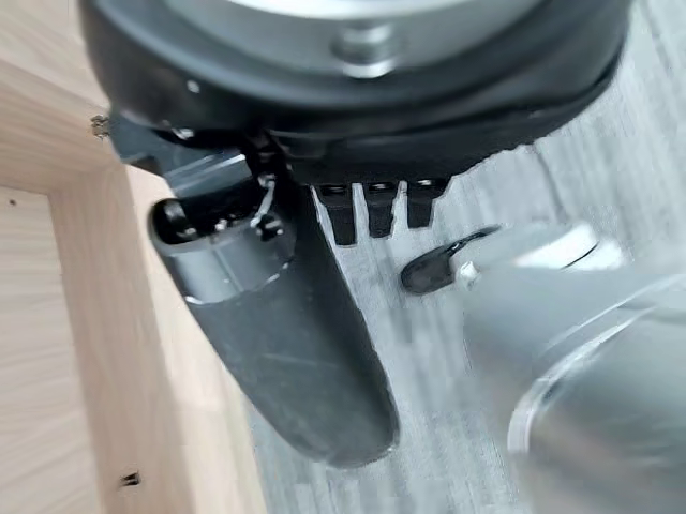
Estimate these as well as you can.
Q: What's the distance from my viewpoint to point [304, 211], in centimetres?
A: 7.0 cm.
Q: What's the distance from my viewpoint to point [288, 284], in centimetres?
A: 6.4 cm.
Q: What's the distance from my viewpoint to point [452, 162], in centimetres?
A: 6.9 cm.
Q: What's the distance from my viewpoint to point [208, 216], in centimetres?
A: 6.2 cm.
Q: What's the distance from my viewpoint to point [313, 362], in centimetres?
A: 7.2 cm.
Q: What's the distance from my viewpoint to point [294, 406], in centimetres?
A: 7.6 cm.
